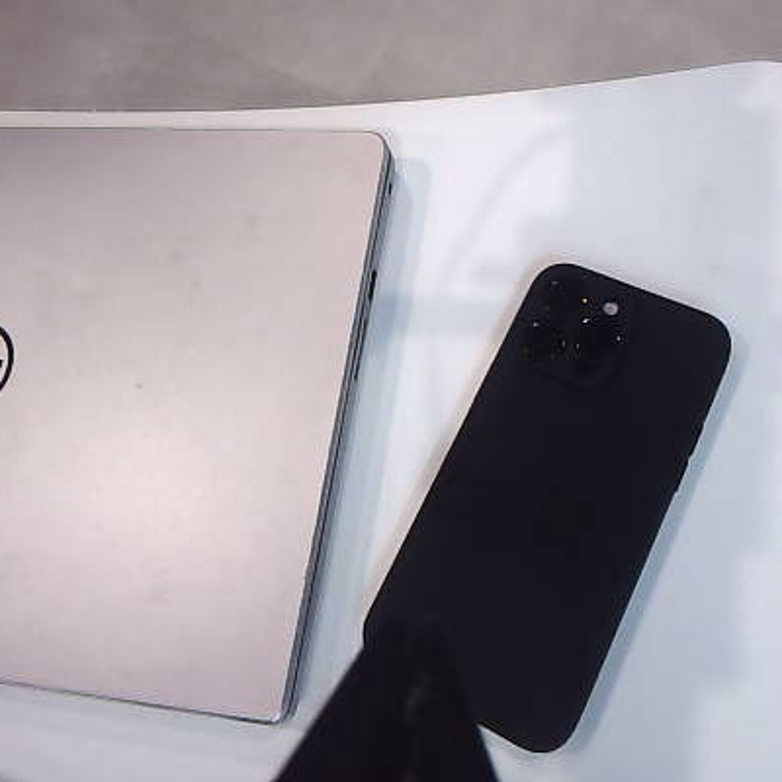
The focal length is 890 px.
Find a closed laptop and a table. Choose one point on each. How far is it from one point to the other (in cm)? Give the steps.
Closed laptop: at (98, 433), depth ≈ 34.6 cm
Table: at (781, 433), depth ≈ 31.9 cm
Gap across the image ≈ 25.6 cm
Depth gap = 34.6 - 31.9 = 2.7 cm
Total distance = √(gap across the image² + depth gap²) = √(25.6² + 2.7²) = 25.7 cm
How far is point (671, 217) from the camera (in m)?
0.357
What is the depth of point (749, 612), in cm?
30.0
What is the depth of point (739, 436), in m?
0.322
